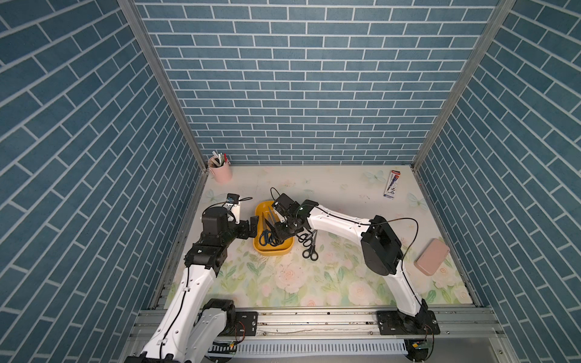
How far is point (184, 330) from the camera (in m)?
0.43
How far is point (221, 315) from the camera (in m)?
0.62
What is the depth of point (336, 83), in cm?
91.4
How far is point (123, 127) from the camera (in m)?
0.70
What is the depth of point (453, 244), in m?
0.99
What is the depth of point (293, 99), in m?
0.97
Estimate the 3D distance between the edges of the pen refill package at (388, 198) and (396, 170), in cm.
18.8
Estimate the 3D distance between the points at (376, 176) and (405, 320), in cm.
70.2
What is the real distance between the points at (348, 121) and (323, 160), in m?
0.28
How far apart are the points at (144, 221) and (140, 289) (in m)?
0.23
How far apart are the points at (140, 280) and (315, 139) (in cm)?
92.1
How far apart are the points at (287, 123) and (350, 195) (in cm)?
46.8
